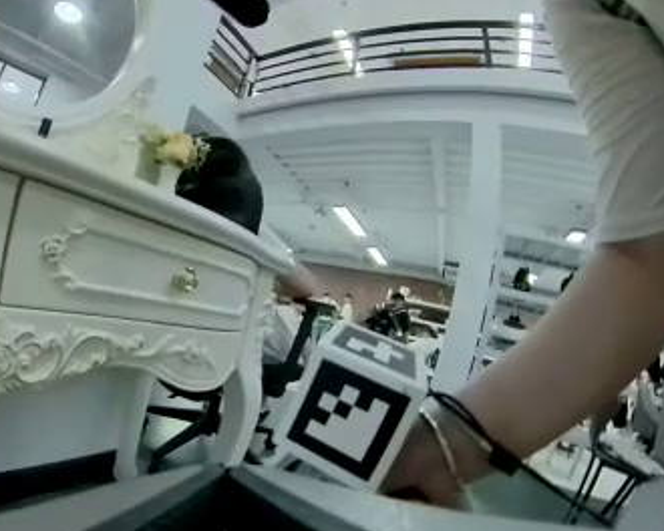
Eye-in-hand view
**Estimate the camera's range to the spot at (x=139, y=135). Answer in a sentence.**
The camera is 0.646 metres from the spot at (x=139, y=135).

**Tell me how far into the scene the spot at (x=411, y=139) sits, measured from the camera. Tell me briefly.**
Maybe 3.348 metres.

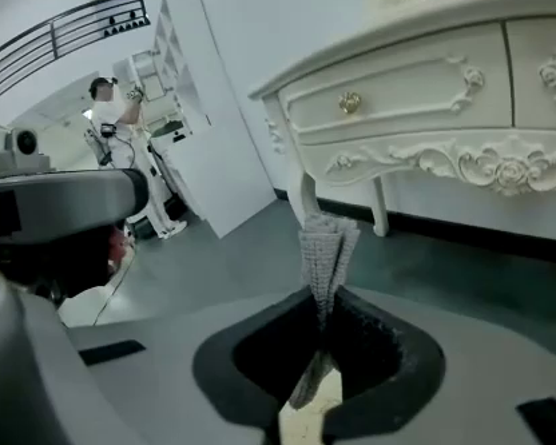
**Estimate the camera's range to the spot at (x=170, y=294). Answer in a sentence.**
The camera is 1.318 metres from the spot at (x=170, y=294).

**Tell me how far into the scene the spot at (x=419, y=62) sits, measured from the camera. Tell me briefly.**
Maybe 0.147 metres.

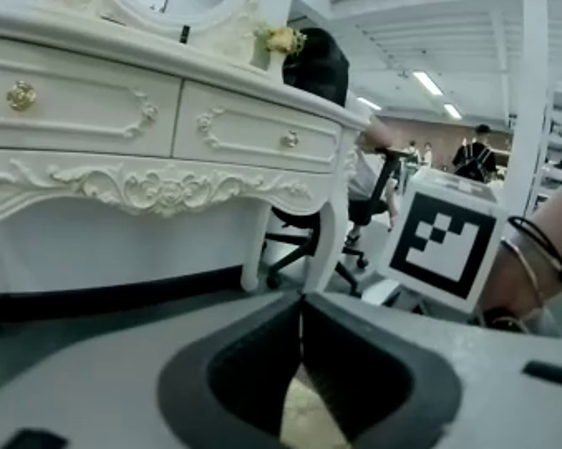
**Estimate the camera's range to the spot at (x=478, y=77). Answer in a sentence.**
The camera is 3.088 metres from the spot at (x=478, y=77).

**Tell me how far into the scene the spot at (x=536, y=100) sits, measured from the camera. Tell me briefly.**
Maybe 1.205 metres.

